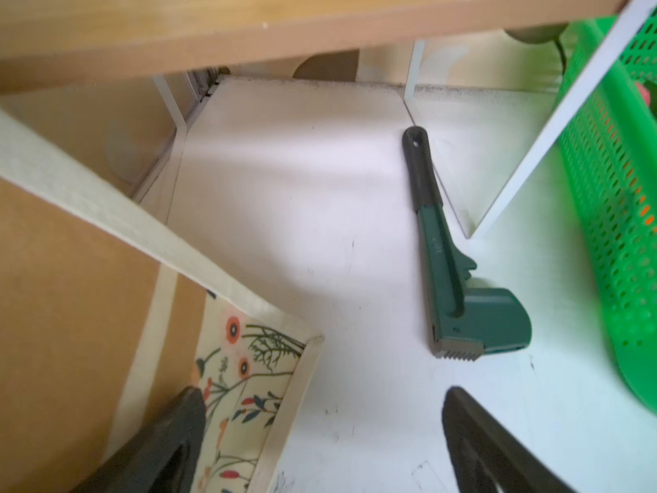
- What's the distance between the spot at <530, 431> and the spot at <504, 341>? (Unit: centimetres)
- approximately 5.1 cm
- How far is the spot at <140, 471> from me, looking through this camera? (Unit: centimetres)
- approximately 6.3 cm
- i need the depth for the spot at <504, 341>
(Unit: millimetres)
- approximately 179 mm
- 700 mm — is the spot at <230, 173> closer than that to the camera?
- yes
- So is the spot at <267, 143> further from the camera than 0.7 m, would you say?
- no
